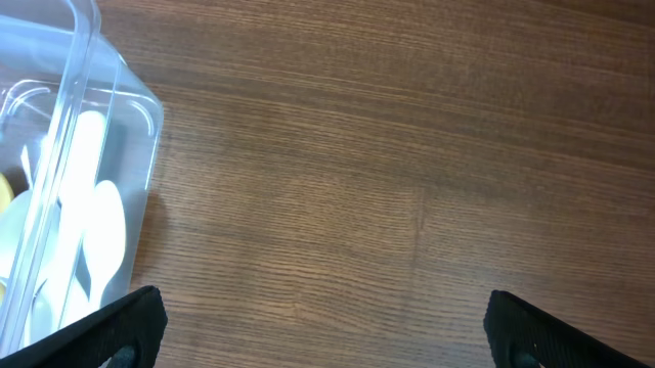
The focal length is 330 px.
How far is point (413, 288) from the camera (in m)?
0.22
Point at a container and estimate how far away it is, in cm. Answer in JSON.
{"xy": [69, 81], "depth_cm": 13.1}
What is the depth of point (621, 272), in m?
0.23
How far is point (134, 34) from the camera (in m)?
0.24
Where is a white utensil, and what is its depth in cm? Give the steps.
Location: (103, 245)
Endpoints: (104, 181), (104, 288)
Apparent span = 288 - 181 = 107 px
True span: about 6.5 cm
Distance from the camera = focal length * true span / apparent span = 330 * 6.5 / 107 = 20.0 cm
